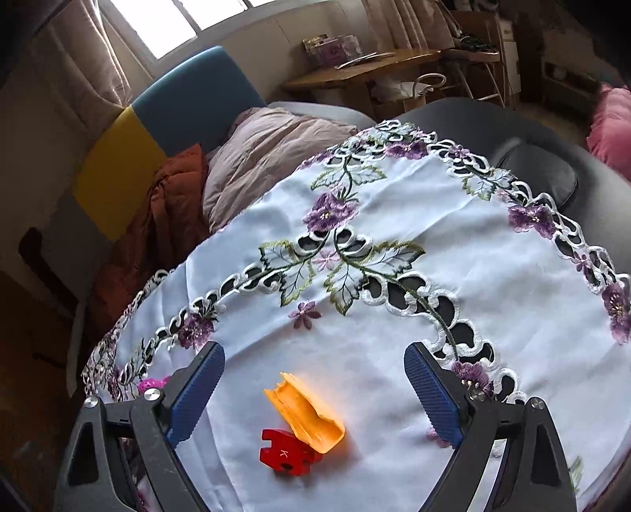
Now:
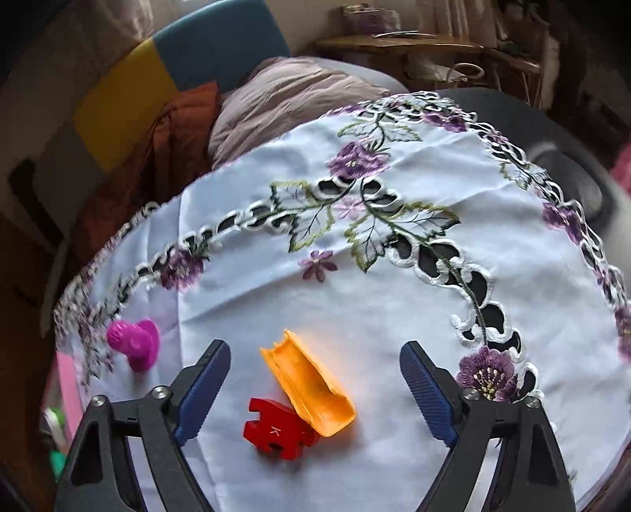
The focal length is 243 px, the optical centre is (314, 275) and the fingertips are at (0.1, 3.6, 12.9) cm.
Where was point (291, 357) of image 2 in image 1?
[291, 394]
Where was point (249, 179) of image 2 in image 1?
[240, 242]
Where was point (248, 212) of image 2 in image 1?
[244, 275]
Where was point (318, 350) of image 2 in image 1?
[311, 386]
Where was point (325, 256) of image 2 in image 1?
[310, 307]
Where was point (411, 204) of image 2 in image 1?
[378, 246]
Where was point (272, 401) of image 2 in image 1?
[279, 430]
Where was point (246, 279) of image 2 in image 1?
[249, 334]
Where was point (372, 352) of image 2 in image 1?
[356, 382]
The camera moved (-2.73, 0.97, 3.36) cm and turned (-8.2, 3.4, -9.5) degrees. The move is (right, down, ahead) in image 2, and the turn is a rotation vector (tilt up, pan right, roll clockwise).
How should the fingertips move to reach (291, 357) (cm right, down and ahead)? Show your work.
In image 1: (291, 394)
Lens distortion: too large to triangulate
Depth by eye ≈ 13.4 cm
Right of the camera ≈ -1.3 cm
Down from the camera ≈ 4.7 cm
From the fingertips = (right, down, depth) − fingertips = (-1.3, 4.7, 13.4) − (0.1, 3.6, 12.9) = (-1.4, 1.1, 0.5) cm
Would the fingertips close on that exact spot? maybe
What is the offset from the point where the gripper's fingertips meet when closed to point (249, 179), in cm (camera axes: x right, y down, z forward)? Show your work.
In image 1: (240, 242)
Lens distortion: too large to triangulate
Depth by eye ≈ 25.9 cm
Right of the camera ≈ -7.6 cm
Down from the camera ≈ -11.2 cm
From the fingertips = (right, down, depth) − fingertips = (-7.6, -11.2, 25.9) − (0.1, 3.6, 12.9) = (-7.7, -14.8, 13.0) cm
Would the fingertips close on that exact spot? no
